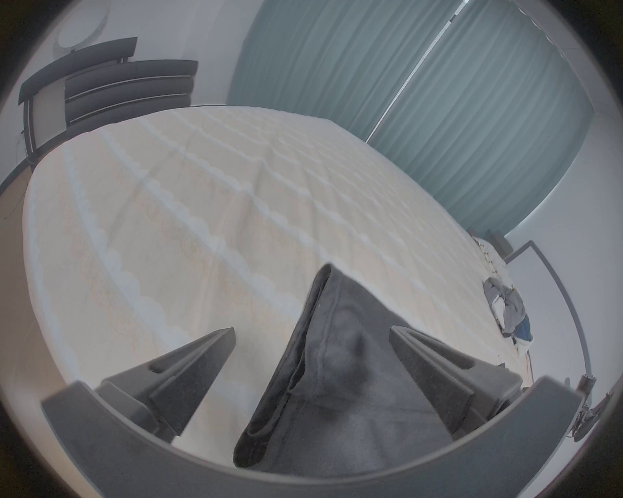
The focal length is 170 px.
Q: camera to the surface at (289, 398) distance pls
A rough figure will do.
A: 9 cm
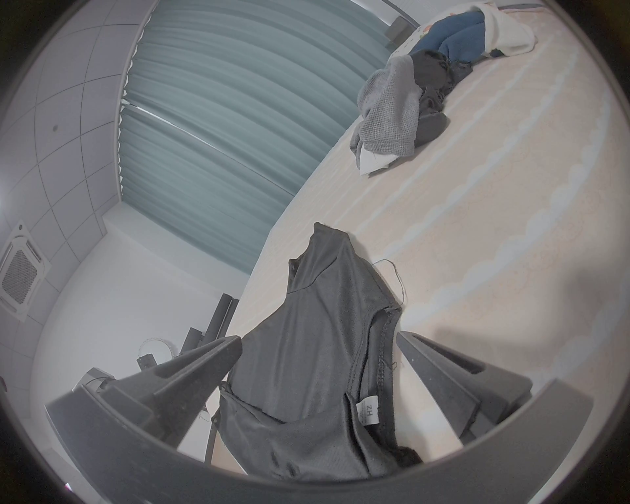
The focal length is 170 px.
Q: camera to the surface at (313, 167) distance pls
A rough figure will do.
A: 145 cm
